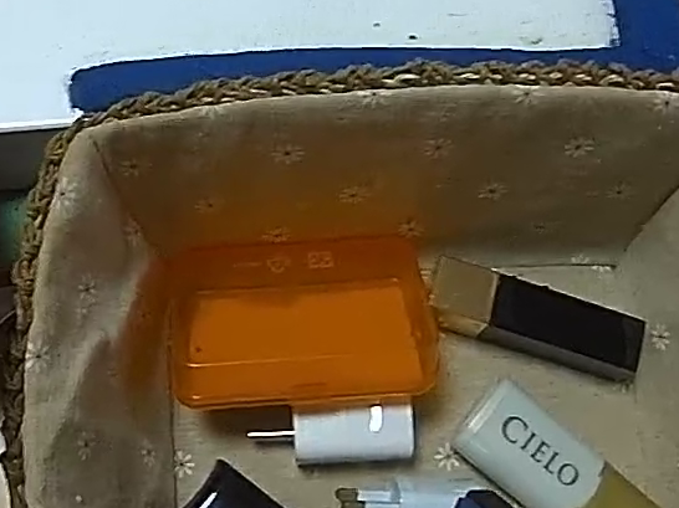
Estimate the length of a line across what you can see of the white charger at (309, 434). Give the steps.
True span ≈ 5.6 cm
Edge pixels: (249, 437), (414, 431)
Apparent span = √((414 - 249)² + (437 - 431)²) = 165 px
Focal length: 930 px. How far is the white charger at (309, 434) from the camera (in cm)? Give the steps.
Distance from the camera = focal length · true span / apparent span = 930 · 5.6 / 165 = 31.6 cm
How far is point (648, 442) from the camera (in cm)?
30.9
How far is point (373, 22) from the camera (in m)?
0.30
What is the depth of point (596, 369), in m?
0.31
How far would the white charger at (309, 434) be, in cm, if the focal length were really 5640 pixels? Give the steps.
Distance from the camera = focal length · true span / apparent span = 5640 · 5.6 / 165 = 191.4 cm
